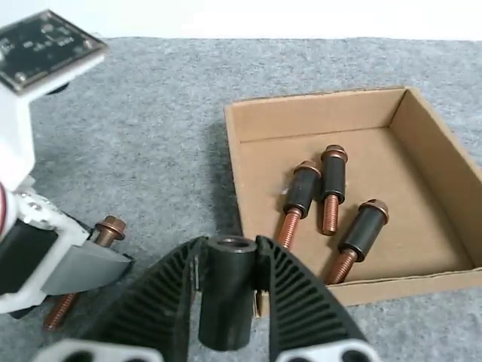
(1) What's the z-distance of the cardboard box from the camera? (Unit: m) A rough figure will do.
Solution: 0.28
